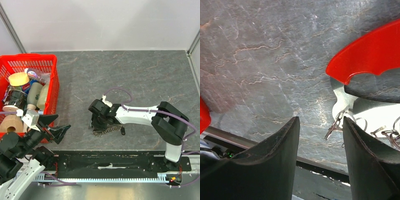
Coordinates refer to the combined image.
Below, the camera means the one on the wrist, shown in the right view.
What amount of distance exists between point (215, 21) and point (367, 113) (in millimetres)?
159

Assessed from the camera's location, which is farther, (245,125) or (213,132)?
(213,132)

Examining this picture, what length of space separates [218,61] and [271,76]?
0.075 metres

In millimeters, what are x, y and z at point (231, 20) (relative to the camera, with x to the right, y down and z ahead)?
(-58, -68, 162)

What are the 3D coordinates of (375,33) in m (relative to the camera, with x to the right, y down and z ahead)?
(0.044, -0.038, 0.099)

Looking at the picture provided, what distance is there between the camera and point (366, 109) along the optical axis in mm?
140

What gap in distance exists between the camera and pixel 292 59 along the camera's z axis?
15.1 cm

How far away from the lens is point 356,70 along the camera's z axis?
0.120m

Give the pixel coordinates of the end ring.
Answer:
[333, 126]

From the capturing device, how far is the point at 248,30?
0.522 feet

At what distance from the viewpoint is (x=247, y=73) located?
19.7cm

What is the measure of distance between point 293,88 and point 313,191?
20.6 cm

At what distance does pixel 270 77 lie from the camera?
0.594ft

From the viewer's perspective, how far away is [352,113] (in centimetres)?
15.0

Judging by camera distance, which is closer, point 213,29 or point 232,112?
point 213,29

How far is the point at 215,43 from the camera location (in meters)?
0.195

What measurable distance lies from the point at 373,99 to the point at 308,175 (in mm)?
188

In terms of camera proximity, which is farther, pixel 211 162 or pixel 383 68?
pixel 383 68
